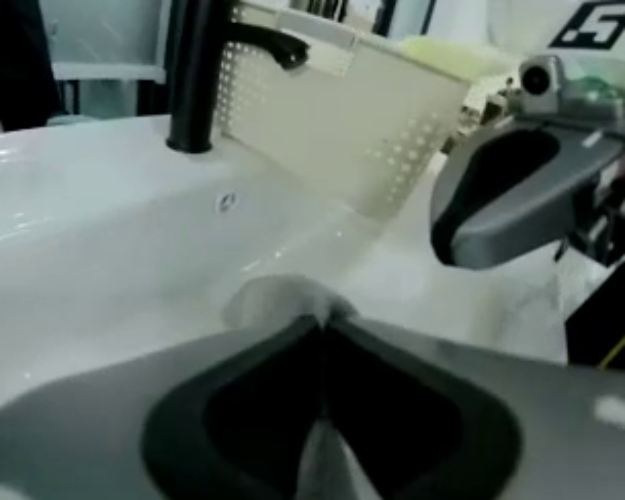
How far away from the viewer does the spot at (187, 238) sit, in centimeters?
I'd estimate 26 centimeters.
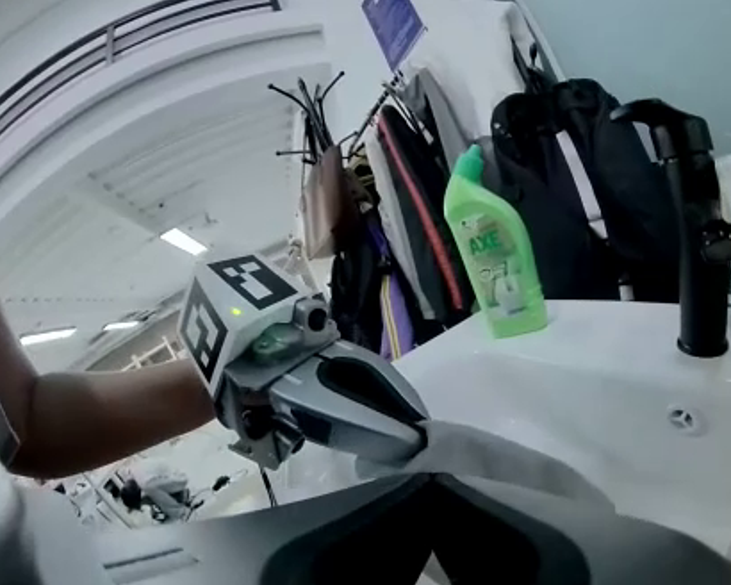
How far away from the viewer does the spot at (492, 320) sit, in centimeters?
I'd estimate 32 centimeters.
